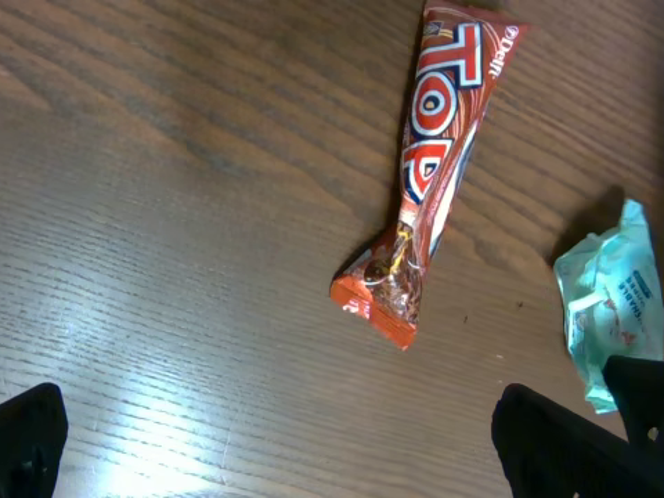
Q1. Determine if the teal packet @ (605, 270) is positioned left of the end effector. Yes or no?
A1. no

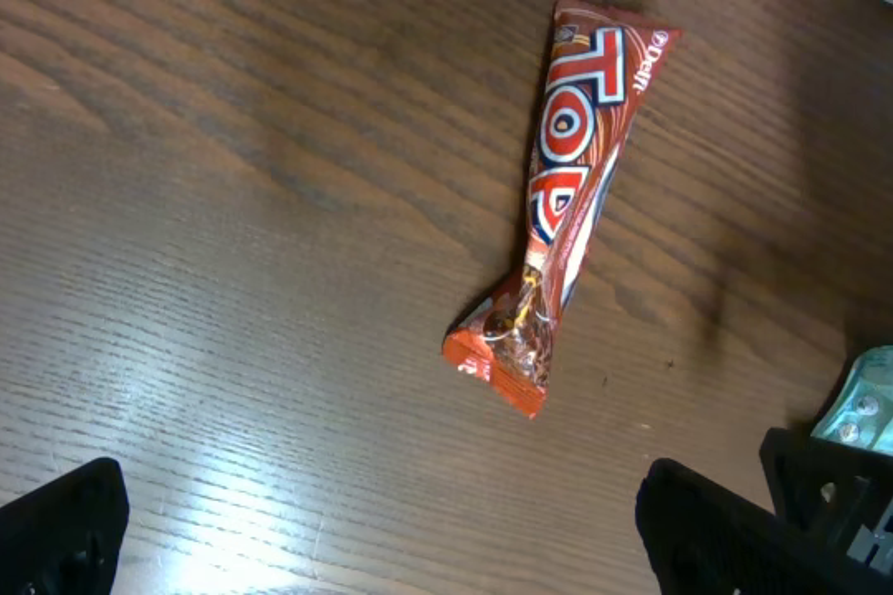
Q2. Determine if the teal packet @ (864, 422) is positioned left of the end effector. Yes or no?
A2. no

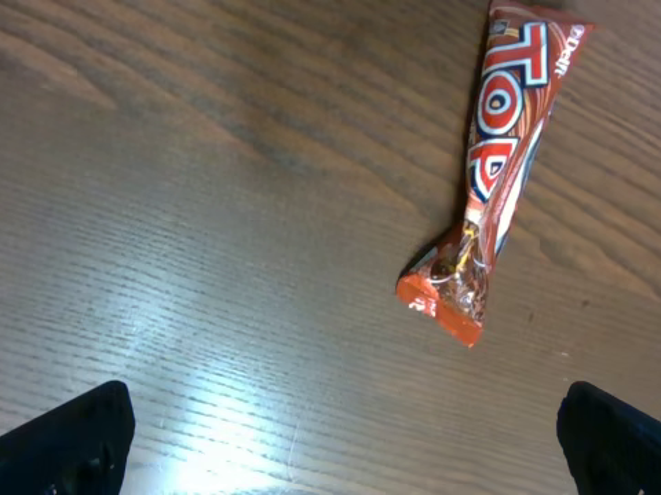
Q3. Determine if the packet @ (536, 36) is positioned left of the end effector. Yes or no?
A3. no

